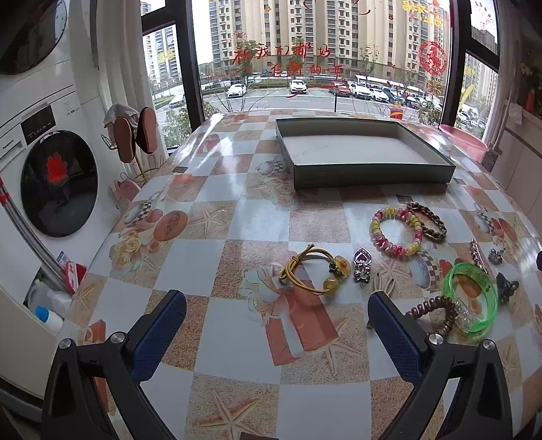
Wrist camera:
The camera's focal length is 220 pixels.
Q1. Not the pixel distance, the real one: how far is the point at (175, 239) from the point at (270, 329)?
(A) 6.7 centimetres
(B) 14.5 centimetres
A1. B

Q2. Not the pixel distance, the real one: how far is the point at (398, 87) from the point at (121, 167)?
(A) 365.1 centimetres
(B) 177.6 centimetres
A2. B

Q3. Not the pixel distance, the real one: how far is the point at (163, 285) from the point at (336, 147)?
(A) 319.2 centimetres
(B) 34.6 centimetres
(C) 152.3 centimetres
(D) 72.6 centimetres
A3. B

